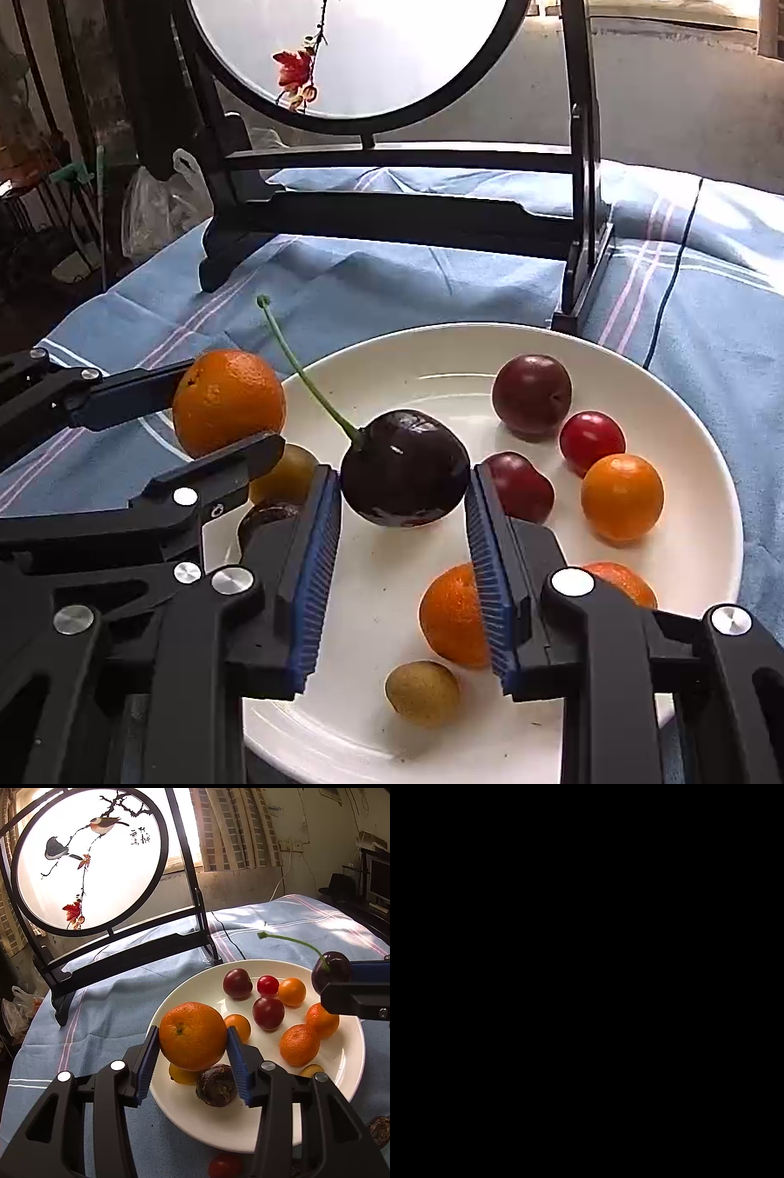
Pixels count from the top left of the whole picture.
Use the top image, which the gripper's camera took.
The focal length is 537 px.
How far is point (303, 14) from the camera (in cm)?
34.2
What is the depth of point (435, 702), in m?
0.159
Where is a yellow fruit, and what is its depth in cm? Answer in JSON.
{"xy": [420, 691], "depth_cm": 16.2}
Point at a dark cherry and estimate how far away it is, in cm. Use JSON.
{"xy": [403, 481], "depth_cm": 11.6}
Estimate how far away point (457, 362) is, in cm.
31.2
